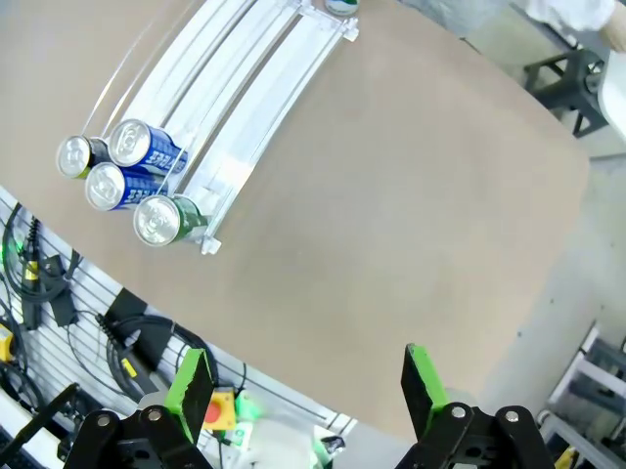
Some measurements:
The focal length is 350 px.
- Checking: how far is pixel 547,119 from my camera right now?
Options: 242 millimeters | 123 millimeters | 936 millimeters | 476 millimeters
- 476 millimeters
- Tell me how far into the scene pixel 164,120 sits, measured from the camera.
Options: 454 millimeters | 1019 millimeters | 680 millimeters
- 454 millimeters
- How much distance separates the camera from pixel 593,216?
Options: 301 millimeters | 659 millimeters | 1441 millimeters | 138 millimeters
- 1441 millimeters
